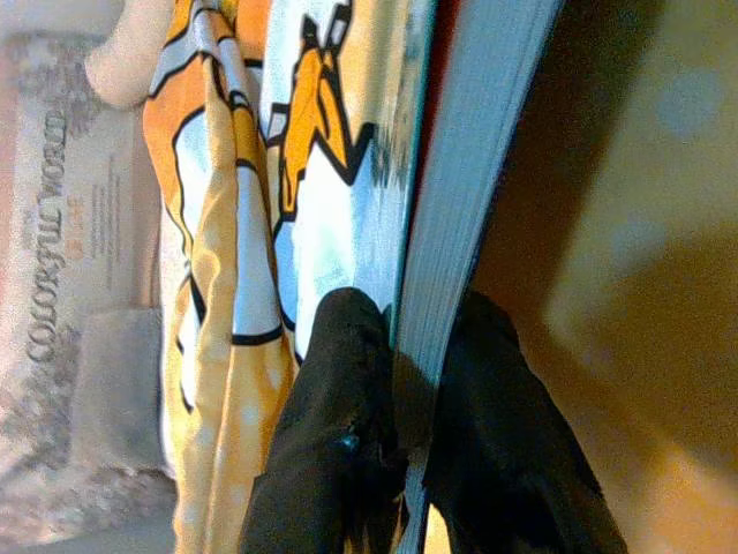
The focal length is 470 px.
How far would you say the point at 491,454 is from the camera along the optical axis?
0.06 meters

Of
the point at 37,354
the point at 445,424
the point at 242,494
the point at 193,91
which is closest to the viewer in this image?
the point at 445,424

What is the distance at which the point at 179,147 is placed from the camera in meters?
0.40

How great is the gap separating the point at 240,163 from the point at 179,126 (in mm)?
135

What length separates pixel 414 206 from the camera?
0.06 meters

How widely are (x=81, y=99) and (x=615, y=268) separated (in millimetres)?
1255

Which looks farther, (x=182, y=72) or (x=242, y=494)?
(x=182, y=72)

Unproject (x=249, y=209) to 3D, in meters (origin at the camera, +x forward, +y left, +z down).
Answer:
(0.286, 0.073, -0.039)

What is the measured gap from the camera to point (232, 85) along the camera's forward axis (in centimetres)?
33.9

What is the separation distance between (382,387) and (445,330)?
13mm

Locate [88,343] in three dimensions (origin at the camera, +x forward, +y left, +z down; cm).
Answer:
(95.1, 57.4, 14.3)

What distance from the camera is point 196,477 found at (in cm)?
24.3

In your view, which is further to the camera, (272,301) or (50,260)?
(50,260)

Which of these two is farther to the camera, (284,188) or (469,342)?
(284,188)

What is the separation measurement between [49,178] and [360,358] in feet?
3.78

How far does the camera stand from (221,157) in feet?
0.97

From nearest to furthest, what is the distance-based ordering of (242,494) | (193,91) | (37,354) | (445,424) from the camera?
(445,424) < (242,494) < (193,91) < (37,354)

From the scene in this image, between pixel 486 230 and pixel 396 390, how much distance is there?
3.0 centimetres

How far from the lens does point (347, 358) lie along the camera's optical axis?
6.9cm

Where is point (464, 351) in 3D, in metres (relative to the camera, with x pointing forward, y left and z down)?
(0.070, -0.014, 0.012)

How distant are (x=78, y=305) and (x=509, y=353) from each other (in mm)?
1080

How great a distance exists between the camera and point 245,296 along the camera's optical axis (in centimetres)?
26.6

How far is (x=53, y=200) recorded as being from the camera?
976 mm
